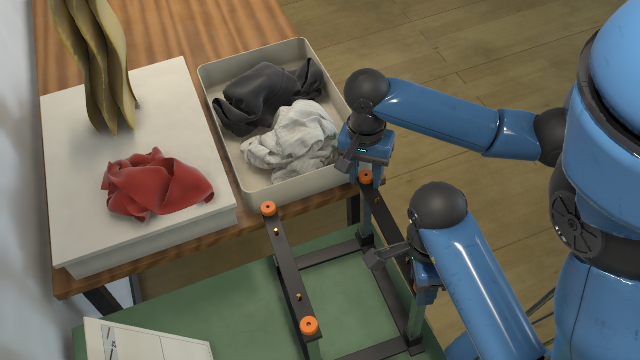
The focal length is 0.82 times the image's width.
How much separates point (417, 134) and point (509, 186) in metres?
0.47

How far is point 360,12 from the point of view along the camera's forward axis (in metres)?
3.01

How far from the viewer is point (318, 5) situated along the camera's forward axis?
121.28 inches

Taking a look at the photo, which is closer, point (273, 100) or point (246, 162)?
point (246, 162)

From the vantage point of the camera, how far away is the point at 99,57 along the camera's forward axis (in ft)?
3.77

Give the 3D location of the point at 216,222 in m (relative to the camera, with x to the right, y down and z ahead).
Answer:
(-0.227, 0.093, 1.157)

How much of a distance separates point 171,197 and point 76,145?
0.32m

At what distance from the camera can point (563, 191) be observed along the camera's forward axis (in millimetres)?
352

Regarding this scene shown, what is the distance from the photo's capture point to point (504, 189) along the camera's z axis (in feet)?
7.16

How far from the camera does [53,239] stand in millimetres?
1084

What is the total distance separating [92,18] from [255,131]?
452 mm

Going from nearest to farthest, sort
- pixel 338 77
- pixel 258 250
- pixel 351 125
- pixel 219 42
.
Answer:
1. pixel 351 125
2. pixel 219 42
3. pixel 258 250
4. pixel 338 77

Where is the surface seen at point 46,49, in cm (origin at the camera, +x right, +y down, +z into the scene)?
(-85.0, -40.6, 164.2)

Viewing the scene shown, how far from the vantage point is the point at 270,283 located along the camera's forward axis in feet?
3.87

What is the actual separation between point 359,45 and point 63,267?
2059 mm

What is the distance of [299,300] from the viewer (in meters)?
0.89

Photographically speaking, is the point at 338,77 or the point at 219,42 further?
the point at 338,77

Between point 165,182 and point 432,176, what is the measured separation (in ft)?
4.57

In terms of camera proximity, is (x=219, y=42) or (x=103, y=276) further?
(x=219, y=42)

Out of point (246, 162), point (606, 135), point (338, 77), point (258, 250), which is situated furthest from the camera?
point (338, 77)

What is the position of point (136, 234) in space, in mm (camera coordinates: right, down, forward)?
(-375, 111, 1079)

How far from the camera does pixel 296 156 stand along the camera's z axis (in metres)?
1.18

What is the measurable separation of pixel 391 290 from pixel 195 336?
427 mm
